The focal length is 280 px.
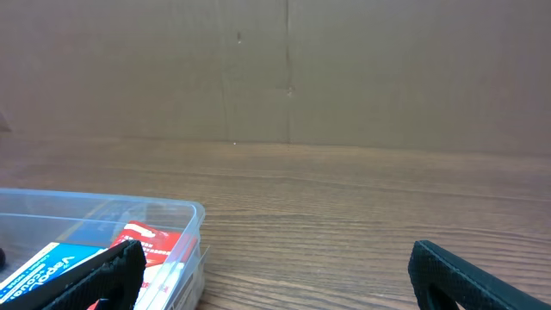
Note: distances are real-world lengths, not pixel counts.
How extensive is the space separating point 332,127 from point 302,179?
16.7 cm

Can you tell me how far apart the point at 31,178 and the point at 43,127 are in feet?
0.974

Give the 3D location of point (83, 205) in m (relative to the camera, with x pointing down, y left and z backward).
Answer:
(0.057, 0.208, -0.304)

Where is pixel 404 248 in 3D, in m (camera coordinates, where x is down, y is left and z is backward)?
(0.117, -0.162, -0.343)

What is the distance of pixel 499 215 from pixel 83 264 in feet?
1.608

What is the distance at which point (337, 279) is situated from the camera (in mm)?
307

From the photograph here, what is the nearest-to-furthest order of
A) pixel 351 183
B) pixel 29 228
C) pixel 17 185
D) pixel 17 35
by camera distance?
pixel 29 228, pixel 351 183, pixel 17 185, pixel 17 35

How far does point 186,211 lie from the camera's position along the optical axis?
28.0 centimetres

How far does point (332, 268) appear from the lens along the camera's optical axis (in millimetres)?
322

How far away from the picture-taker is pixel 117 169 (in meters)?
0.572

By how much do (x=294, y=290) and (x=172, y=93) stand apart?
1.702ft

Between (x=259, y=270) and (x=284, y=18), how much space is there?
44.8 centimetres

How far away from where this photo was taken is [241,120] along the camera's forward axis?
2.114 feet

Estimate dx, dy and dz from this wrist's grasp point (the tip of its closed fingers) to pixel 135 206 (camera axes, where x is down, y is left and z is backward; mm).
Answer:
(20, 143, -195)

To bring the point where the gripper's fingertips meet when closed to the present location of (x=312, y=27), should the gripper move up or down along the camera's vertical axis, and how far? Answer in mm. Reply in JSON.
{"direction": "up", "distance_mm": 274}

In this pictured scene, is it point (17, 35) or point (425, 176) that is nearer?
point (425, 176)

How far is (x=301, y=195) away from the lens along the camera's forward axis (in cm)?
45.8

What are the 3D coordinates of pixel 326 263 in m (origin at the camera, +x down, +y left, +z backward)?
(0.129, -0.064, -0.329)

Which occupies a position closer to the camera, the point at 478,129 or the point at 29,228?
the point at 29,228

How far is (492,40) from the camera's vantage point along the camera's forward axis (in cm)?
47.9

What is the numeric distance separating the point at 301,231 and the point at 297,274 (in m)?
0.072

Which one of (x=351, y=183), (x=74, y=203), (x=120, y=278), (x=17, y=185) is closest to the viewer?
(x=120, y=278)

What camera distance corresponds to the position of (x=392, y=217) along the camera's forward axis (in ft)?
1.307

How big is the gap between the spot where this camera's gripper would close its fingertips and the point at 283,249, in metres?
0.272

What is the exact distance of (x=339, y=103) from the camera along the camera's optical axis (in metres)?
0.582

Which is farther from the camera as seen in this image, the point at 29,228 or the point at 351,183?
the point at 351,183

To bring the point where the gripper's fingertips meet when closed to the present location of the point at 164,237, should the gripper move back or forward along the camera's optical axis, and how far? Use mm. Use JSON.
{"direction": "forward", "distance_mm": 177}
